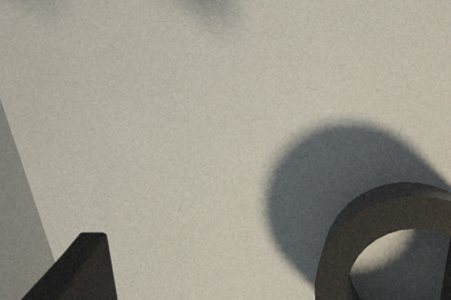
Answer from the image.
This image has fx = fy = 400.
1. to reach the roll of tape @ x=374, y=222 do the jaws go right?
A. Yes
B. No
A
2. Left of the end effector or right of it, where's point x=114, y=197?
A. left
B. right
A
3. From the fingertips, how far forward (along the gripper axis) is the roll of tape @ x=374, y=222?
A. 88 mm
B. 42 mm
A
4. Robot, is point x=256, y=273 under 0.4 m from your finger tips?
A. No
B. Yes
B
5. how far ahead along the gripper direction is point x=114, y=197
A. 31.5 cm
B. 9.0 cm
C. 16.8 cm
C
